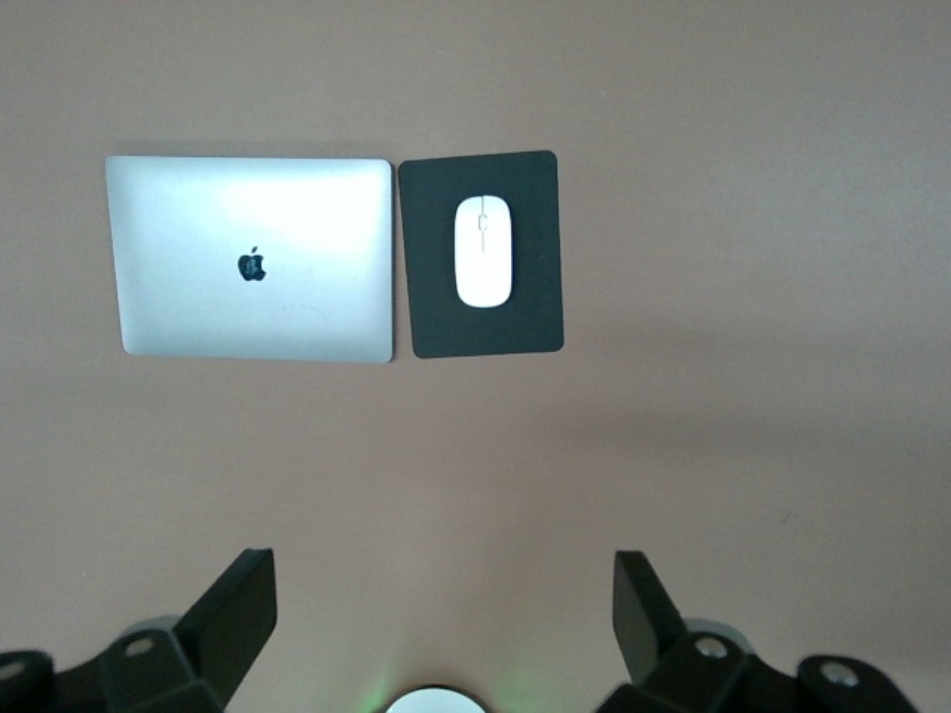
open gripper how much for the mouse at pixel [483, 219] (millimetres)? 57 mm
